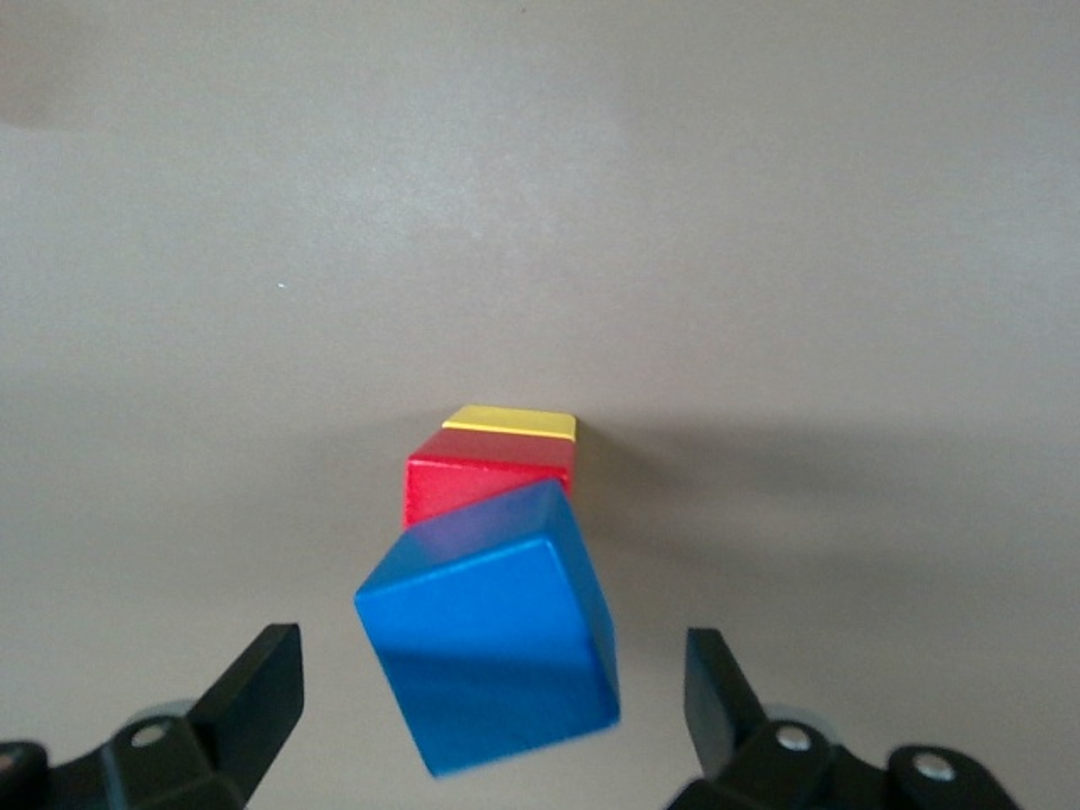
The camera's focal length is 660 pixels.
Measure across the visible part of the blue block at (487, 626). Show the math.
Real size ≈ 6.3 cm
Edge pixels: (450, 513), (528, 749)
Size in the image = √((528 - 450)² + (749 - 513)²) = 249 px
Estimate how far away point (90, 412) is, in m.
0.297
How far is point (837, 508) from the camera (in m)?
0.287
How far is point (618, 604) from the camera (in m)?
0.299
